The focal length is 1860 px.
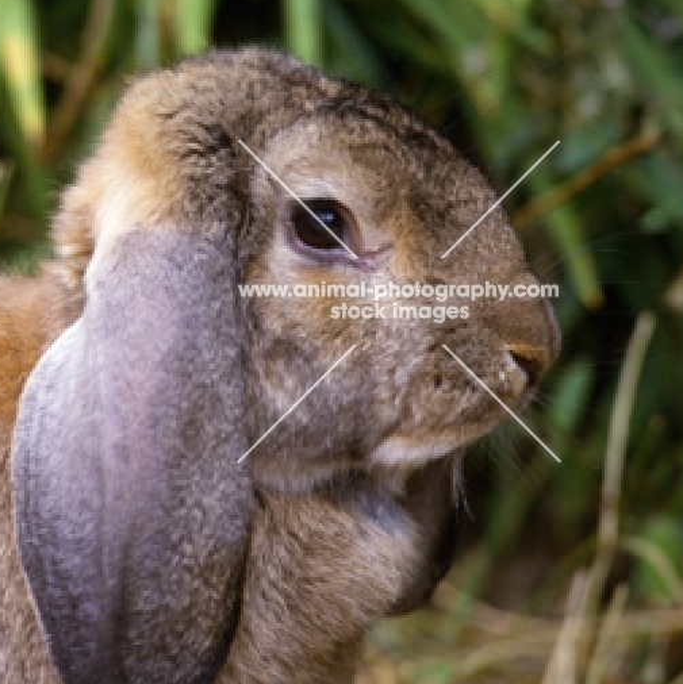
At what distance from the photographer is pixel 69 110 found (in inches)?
168

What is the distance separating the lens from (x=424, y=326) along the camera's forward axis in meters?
2.47

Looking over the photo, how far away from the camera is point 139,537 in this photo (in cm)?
229

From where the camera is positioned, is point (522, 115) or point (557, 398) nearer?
point (557, 398)

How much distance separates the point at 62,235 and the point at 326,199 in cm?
38

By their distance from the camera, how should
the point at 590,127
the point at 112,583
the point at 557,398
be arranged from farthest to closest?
the point at 590,127
the point at 557,398
the point at 112,583

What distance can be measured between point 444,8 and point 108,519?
2.39 metres

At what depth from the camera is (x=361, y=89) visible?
2.65 m

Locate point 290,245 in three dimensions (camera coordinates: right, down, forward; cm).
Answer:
(-7, -13, 249)

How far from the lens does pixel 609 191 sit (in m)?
4.12

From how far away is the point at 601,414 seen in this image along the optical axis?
4282mm

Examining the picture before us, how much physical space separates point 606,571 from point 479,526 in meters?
0.69

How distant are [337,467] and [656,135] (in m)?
1.32

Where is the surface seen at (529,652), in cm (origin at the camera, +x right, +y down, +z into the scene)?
(42, 69, 411)

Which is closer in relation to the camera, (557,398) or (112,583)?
(112,583)

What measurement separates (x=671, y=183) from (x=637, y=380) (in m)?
0.54

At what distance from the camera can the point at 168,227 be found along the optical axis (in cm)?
235

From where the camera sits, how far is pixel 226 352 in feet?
7.72

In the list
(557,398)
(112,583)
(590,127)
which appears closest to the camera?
(112,583)

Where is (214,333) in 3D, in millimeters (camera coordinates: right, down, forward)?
(-160, -11, 2340)

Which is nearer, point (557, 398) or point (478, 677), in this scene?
point (557, 398)

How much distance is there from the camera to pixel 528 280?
258 centimetres

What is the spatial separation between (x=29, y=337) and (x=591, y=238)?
1801mm
